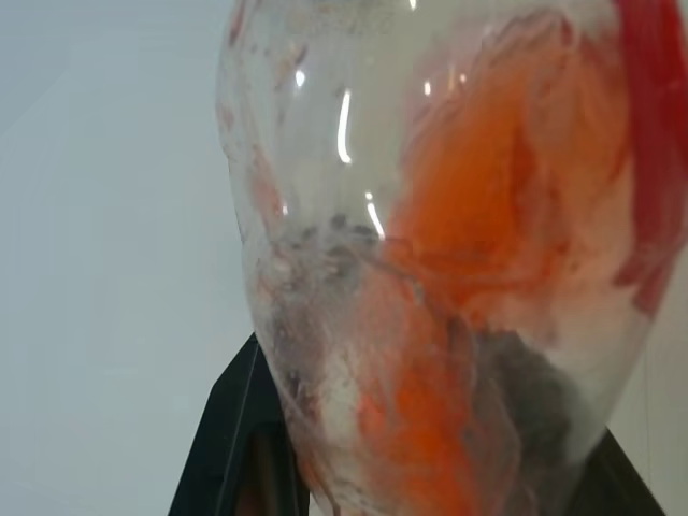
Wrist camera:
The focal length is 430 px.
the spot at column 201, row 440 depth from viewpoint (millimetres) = 67
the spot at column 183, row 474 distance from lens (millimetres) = 63
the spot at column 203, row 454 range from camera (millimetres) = 64
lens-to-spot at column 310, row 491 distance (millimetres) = 68
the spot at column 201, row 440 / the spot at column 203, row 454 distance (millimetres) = 3
